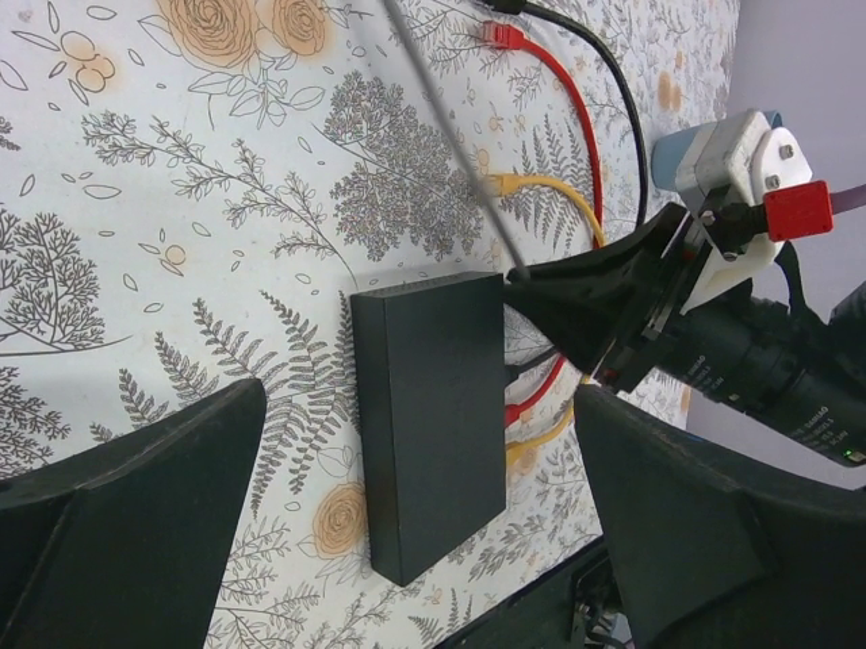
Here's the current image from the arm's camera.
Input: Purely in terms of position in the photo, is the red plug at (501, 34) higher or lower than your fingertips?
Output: higher
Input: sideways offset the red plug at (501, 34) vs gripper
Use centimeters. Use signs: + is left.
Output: -4.9
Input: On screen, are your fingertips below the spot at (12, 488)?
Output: no
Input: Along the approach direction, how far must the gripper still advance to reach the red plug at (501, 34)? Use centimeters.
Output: 26.8
